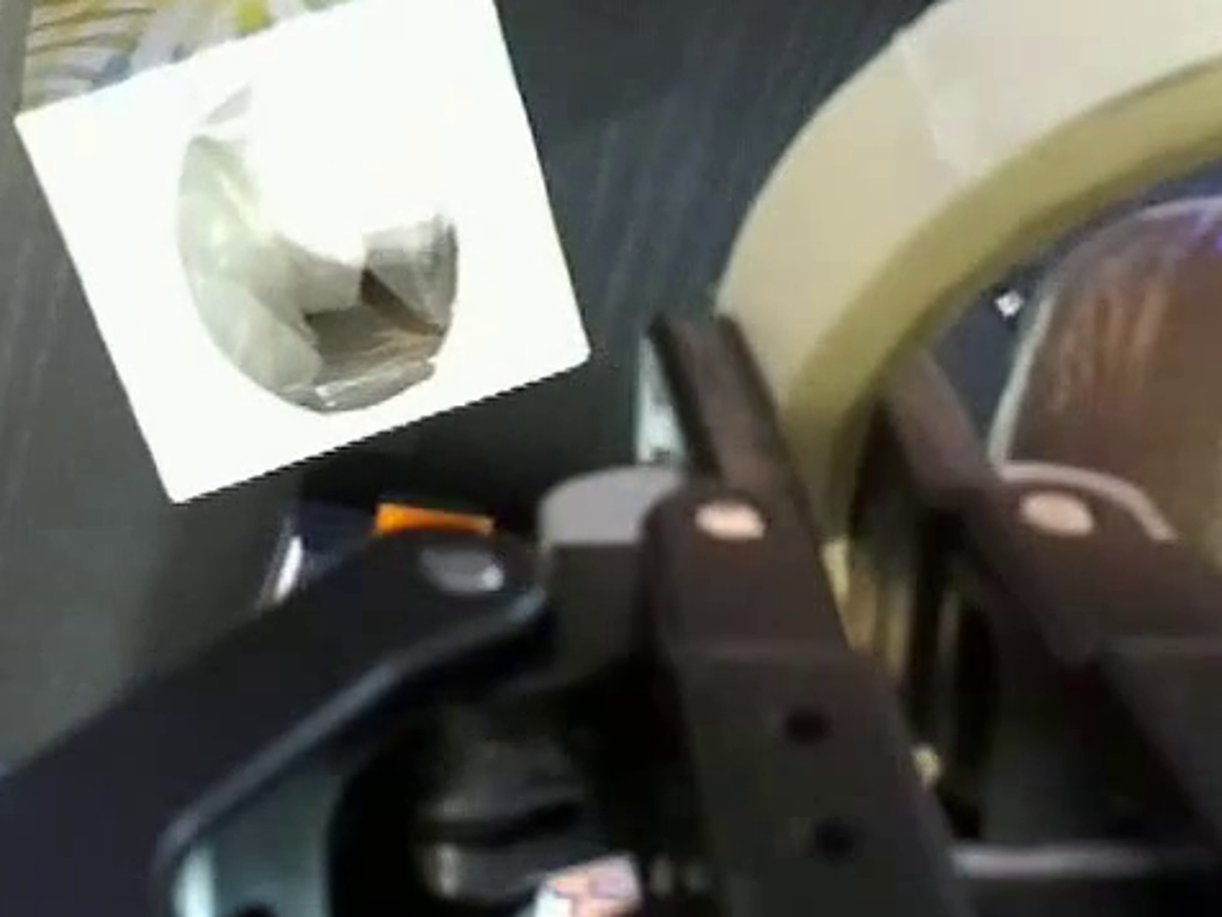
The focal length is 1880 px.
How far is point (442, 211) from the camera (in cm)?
46.6
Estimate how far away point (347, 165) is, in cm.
47.0
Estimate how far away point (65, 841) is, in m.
0.096
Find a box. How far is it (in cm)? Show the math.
Position in the image: (278, 142)
Edges: (71, 251), (518, 97)
Apparent size = √((518 − 71)² + (251 − 97)²) = 473 px
Actual size ≈ 11.3 cm
Distance from the camera = focal length × actual size ÷ apparent size = 1880 × 11.3 ÷ 473 = 44.9 cm
